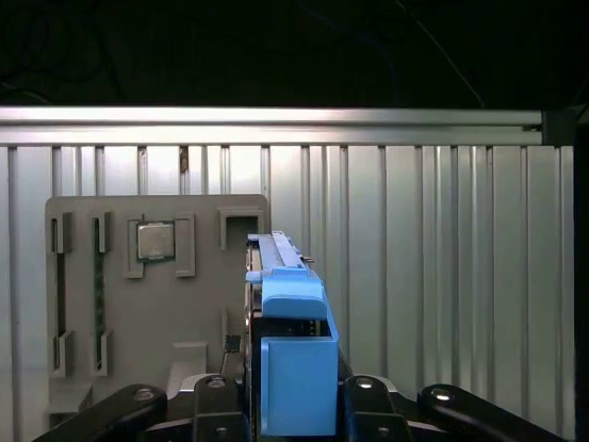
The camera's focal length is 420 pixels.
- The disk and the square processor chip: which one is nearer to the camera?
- The disk
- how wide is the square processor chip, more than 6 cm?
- No
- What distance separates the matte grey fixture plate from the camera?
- About 39.8 cm
